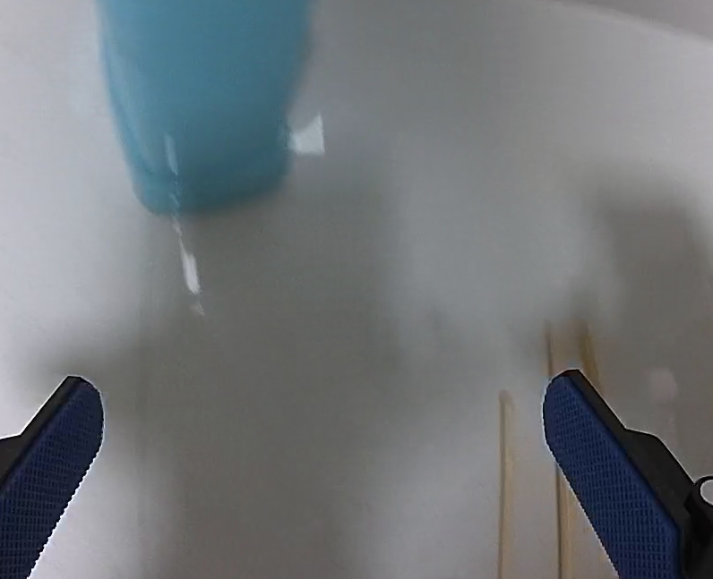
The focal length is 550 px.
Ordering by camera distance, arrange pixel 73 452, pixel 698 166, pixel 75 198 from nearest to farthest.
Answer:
1. pixel 73 452
2. pixel 75 198
3. pixel 698 166

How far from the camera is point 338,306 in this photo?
238 mm

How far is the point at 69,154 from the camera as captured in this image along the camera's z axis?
0.237m

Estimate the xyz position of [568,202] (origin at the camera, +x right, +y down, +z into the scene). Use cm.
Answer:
(11.8, -4.6, 28.7)

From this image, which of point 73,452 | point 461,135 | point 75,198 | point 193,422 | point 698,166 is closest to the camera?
point 73,452

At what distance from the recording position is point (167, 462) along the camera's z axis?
199 mm

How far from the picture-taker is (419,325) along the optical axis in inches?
9.53

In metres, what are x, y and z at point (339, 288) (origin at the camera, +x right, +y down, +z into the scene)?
(-0.008, 0.000, 0.241)

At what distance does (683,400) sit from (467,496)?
0.450 feet

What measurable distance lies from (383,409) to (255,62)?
0.144 metres

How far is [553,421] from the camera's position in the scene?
110 mm

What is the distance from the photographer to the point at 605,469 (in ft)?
0.280

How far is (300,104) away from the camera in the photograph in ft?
0.900

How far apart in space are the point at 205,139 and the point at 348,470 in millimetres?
142

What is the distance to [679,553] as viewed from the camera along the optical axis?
0.063 metres

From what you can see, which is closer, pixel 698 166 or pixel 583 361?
pixel 583 361

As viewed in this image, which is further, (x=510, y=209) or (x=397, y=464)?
(x=510, y=209)

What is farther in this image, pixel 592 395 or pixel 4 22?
pixel 4 22

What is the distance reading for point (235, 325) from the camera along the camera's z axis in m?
0.225

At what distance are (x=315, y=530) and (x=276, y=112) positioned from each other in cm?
16.7

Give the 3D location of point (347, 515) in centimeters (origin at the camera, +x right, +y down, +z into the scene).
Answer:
(-0.2, 9.0, 20.6)

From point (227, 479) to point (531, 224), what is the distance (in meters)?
0.191

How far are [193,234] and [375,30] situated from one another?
172mm
